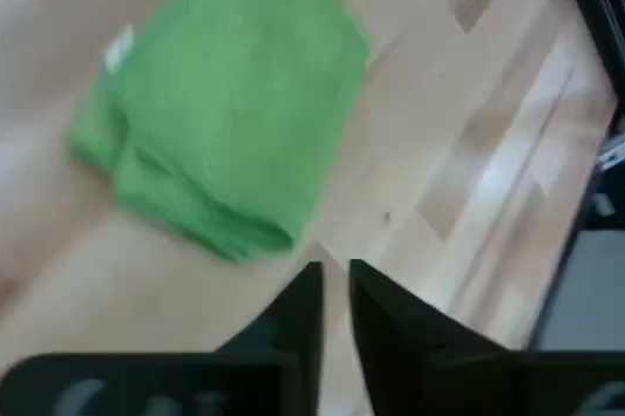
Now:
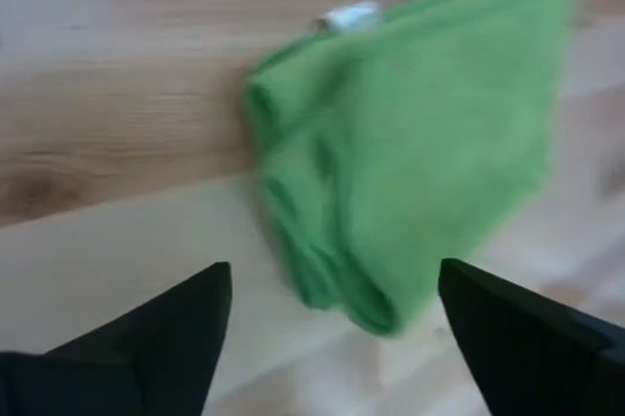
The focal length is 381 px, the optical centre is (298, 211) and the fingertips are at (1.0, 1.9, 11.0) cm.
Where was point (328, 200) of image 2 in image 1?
[182, 182]
